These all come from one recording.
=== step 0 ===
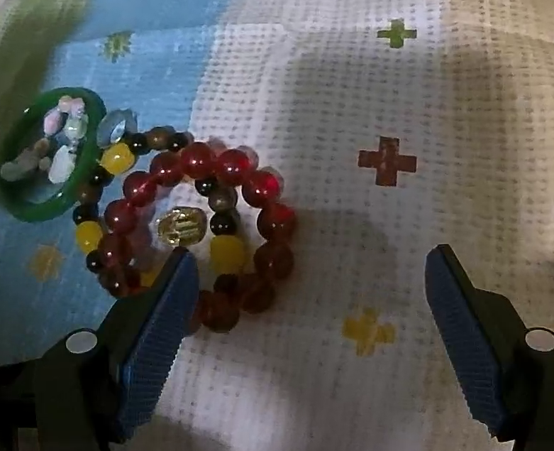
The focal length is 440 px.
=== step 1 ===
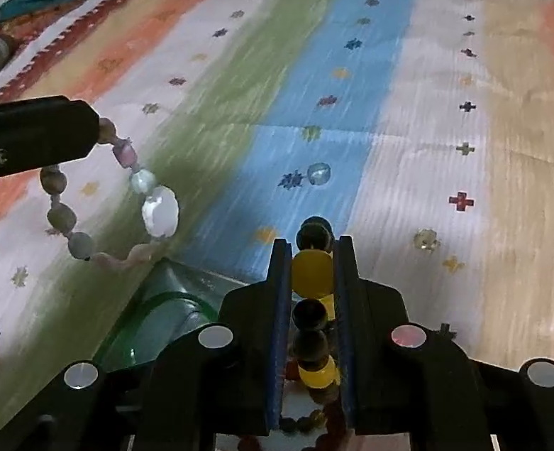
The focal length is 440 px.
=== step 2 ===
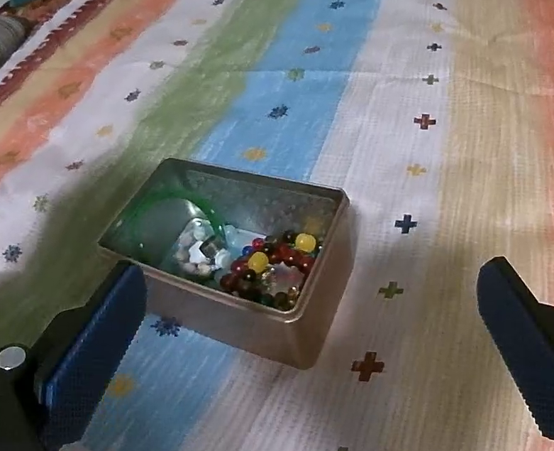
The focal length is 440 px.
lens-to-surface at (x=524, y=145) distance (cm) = 32.1
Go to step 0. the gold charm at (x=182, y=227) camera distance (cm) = 16.1
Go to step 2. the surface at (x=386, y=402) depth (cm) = 23.0
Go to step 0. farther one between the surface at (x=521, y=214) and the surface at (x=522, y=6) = surface at (x=522, y=6)
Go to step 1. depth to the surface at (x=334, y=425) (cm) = 23.5
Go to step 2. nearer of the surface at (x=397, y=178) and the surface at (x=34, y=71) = surface at (x=397, y=178)
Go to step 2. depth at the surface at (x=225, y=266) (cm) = 31.0
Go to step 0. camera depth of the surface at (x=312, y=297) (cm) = 14.1
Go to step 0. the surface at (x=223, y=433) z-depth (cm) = 13.5
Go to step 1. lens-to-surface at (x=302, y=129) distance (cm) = 40.6
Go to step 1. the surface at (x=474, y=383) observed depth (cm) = 6.8
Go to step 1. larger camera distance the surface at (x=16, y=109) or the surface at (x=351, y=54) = surface at (x=351, y=54)
